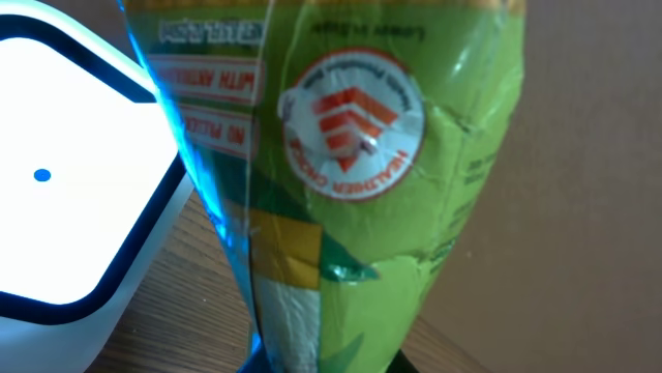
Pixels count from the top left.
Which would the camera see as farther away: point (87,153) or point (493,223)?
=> Point (493,223)
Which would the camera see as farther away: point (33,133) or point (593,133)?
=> Point (593,133)
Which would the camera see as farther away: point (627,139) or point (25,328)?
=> Point (627,139)
